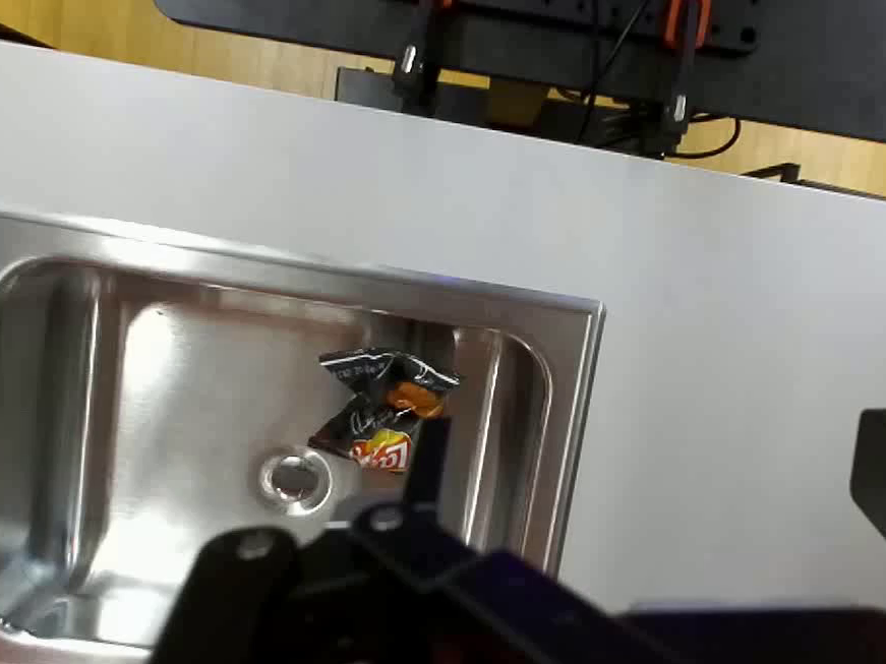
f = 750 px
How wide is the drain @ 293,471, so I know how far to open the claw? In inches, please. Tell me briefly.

About 2.6 in.

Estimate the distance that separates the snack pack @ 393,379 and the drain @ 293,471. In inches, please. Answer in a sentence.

I'd say 5.3 in.

